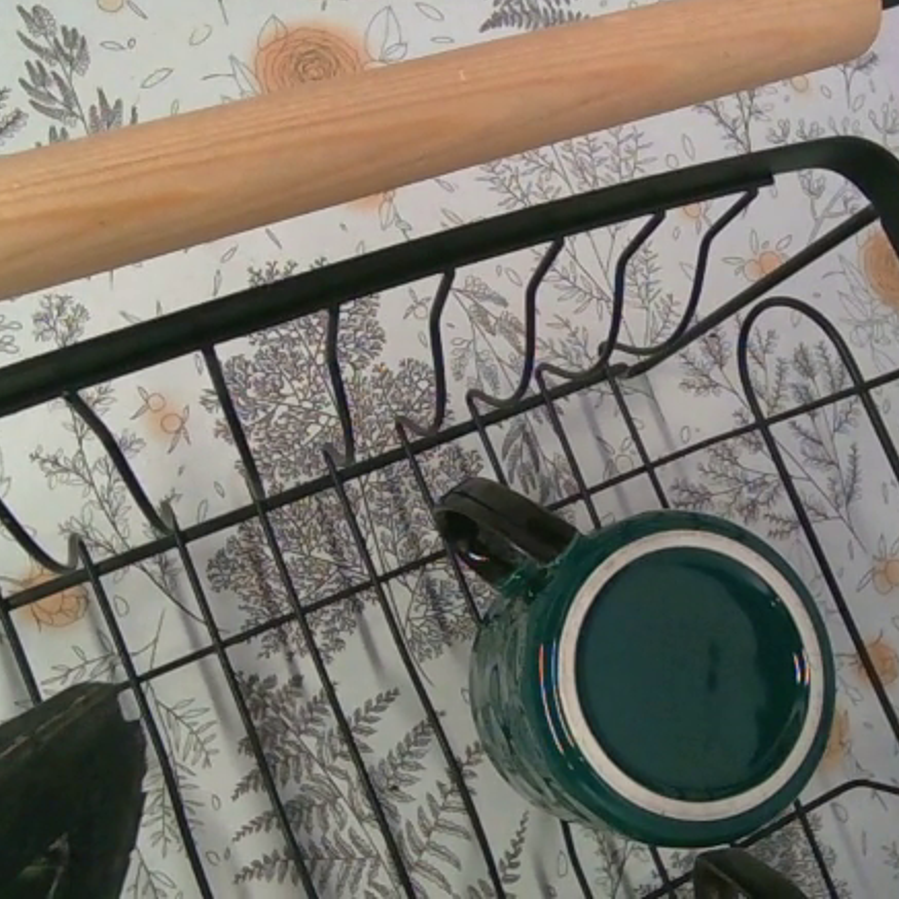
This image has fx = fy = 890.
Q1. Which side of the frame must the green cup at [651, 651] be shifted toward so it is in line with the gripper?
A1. left

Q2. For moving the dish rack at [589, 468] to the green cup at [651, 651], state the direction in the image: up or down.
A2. down

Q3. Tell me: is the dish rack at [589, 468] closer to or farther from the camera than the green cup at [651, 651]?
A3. farther

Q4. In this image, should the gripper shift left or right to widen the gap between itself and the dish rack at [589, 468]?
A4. left

